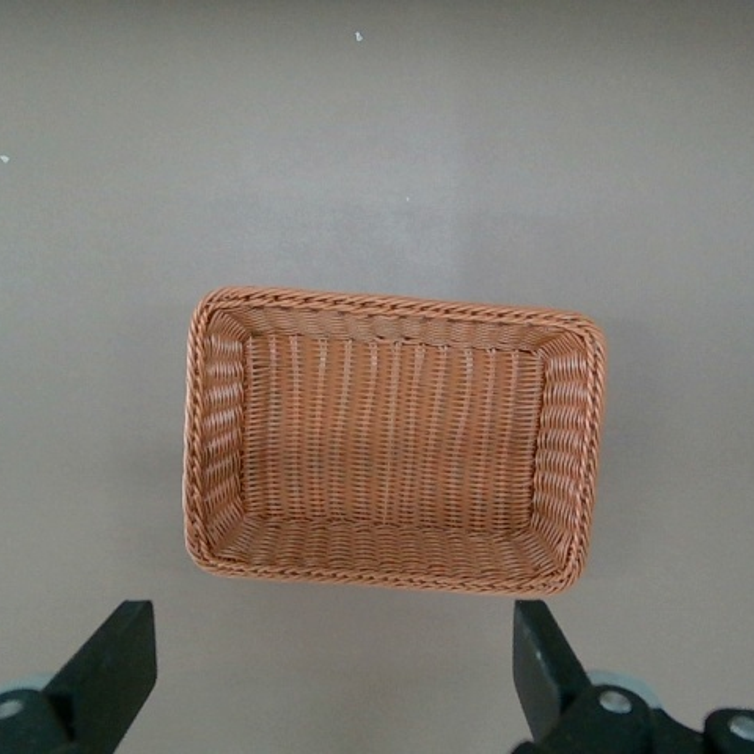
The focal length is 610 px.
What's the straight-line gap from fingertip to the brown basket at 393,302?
about 35.6 cm
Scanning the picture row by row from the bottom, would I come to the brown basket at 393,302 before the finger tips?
no
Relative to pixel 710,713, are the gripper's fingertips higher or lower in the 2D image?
higher
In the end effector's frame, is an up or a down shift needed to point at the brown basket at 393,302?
up
